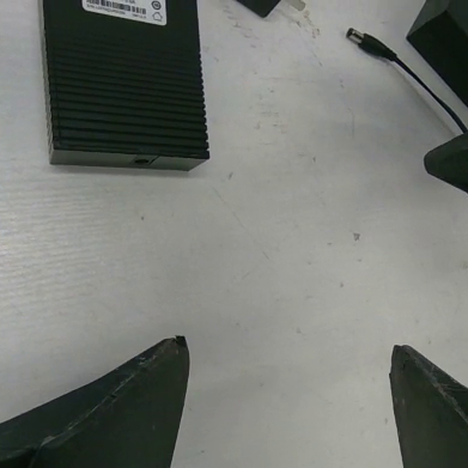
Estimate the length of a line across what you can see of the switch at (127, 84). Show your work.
Actual size ≈ 6.8 cm
Edges: (45, 89), (203, 80)
Size in pixels = √((203 - 45)² + (89 - 80)²) = 158 px
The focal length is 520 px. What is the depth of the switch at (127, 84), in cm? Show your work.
Depth = focal length · actual size / size in pixels = 520 · 6.8 / 158 = 22.4 cm
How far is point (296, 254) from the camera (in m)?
0.292
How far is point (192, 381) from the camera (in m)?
0.258
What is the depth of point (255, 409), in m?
0.275
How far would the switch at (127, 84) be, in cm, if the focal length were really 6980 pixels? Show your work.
Depth = focal length · actual size / size in pixels = 6980 · 6.8 / 158 = 300.4 cm
